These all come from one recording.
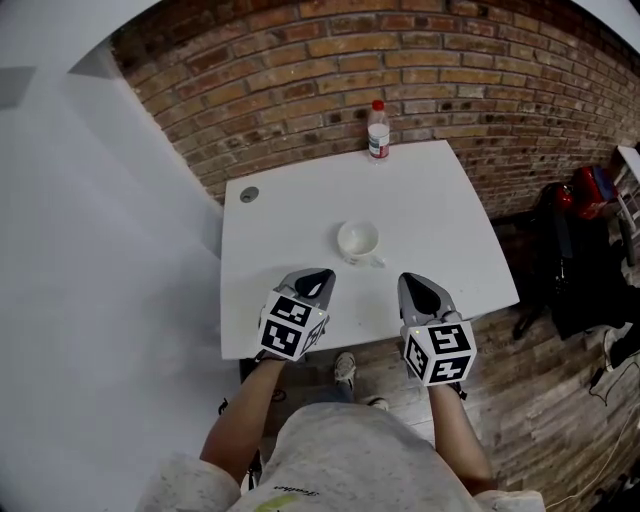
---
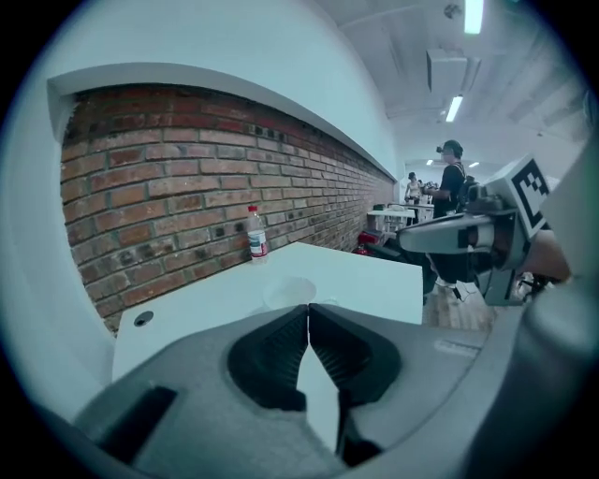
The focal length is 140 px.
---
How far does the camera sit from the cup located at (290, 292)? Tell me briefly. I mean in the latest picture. Somewhere near 278 mm.
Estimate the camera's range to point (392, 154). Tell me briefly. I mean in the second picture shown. Around 2488 mm.
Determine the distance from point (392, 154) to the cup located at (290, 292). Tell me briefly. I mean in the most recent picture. The distance is about 3545 mm.
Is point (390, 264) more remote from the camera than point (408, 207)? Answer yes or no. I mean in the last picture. no
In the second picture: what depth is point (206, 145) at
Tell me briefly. Point (206, 145) sits about 381 mm away.
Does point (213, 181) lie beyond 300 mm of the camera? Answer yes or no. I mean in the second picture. yes
